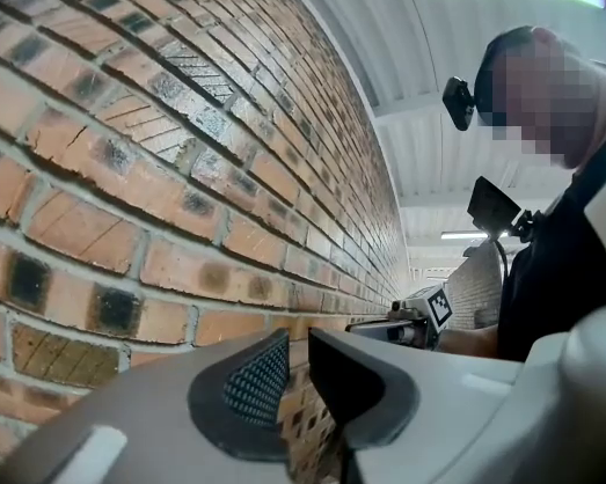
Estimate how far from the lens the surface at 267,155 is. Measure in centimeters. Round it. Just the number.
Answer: 28
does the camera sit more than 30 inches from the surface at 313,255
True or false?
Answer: false
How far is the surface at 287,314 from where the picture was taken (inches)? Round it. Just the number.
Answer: 12
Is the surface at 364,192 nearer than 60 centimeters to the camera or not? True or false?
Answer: false
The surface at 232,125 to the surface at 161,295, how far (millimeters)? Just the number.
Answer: 243
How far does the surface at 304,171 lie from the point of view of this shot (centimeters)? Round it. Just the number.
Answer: 36
